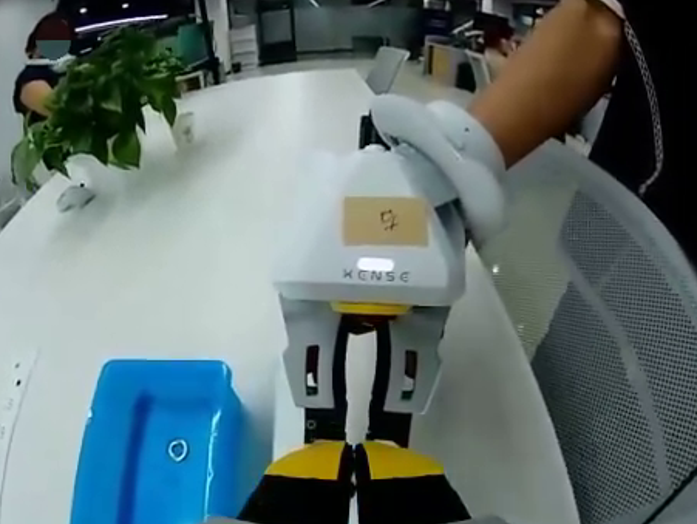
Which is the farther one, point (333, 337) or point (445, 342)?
point (445, 342)

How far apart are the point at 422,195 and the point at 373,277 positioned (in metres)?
0.031

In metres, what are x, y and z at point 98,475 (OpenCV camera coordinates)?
(-0.190, 0.152, 0.149)

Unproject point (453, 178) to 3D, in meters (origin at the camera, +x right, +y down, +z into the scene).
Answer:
(0.034, -0.027, 0.099)

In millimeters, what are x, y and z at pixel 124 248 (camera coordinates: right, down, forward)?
(-338, -30, 410)

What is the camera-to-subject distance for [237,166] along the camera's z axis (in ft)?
1.909

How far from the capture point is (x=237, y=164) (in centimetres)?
59.0

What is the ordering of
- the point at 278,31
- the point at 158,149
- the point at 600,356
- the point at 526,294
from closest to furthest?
the point at 600,356 → the point at 526,294 → the point at 158,149 → the point at 278,31

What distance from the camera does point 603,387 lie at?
22.1 centimetres

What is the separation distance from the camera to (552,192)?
0.314m

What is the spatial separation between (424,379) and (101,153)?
0.589m

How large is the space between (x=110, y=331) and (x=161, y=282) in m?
0.089

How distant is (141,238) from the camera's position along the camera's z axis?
422 mm

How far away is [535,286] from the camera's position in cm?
33.9

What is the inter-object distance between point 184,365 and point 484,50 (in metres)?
2.157

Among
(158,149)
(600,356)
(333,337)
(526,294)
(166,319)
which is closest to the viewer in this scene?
(333,337)

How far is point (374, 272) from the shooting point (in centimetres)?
9.5

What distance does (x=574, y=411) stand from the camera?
245mm

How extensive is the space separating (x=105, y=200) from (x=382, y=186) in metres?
0.695

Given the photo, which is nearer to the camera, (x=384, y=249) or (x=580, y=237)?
(x=384, y=249)

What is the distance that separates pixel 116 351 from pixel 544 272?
483 millimetres

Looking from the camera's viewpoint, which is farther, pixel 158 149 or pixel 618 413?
pixel 158 149

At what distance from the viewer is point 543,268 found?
0.330 meters
